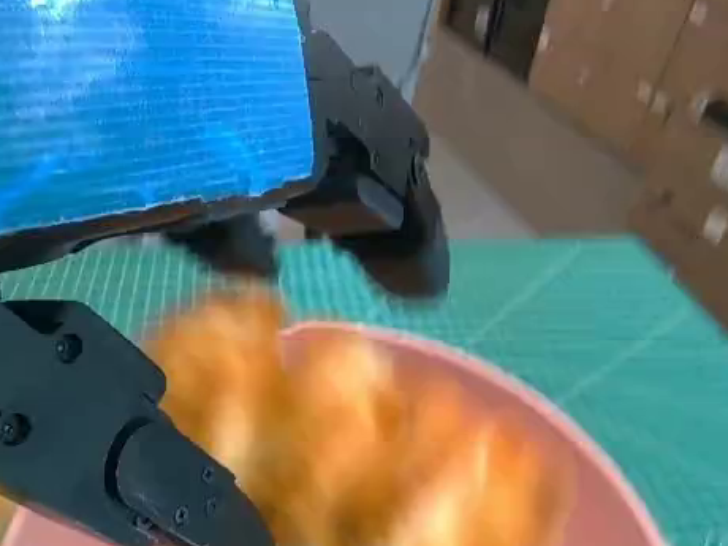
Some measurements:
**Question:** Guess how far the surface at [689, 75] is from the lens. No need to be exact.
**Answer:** Somewhere near 1.74m.

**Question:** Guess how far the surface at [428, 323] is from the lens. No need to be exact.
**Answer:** Somewhere near 0.41m.

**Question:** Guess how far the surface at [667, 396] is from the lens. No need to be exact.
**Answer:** Somewhere near 0.38m.

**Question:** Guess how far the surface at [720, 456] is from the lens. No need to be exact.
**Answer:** Somewhere near 0.35m.

